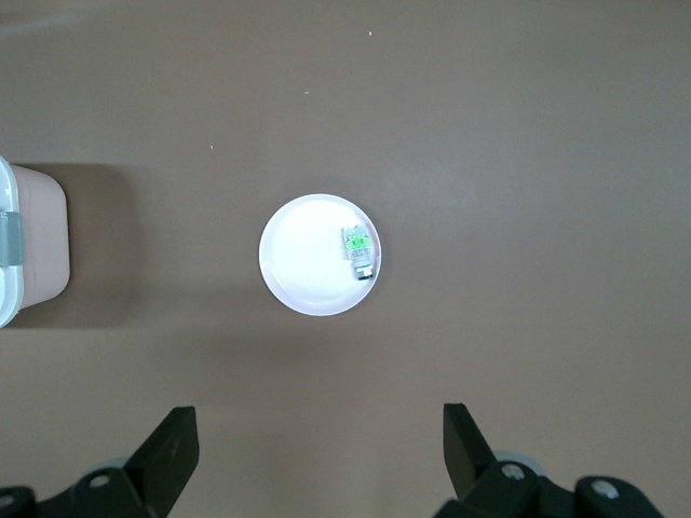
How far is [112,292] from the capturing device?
25.85 inches

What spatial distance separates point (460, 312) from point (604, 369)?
0.820 feet

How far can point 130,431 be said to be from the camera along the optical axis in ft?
2.21

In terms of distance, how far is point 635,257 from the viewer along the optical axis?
0.65 m

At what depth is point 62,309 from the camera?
2.163ft

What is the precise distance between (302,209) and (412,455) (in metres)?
0.43

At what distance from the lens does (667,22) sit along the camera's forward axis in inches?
24.38

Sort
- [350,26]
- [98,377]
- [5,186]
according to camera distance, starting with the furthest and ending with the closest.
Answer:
[98,377] → [350,26] → [5,186]

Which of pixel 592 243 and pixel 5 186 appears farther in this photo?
pixel 592 243

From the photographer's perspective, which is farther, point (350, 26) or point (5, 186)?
point (350, 26)

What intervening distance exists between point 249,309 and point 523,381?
449mm

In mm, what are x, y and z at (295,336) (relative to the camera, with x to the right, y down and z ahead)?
(-83, 119, 660)

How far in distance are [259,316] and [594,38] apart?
26.09 inches

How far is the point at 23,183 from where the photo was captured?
531 millimetres

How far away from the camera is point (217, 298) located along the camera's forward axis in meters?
0.66

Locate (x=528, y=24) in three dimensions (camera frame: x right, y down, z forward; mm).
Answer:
(271, -355, 621)

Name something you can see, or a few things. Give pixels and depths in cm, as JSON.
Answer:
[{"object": "pink plate", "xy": [307, 270], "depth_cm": 64.4}]

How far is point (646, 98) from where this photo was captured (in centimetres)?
62.8
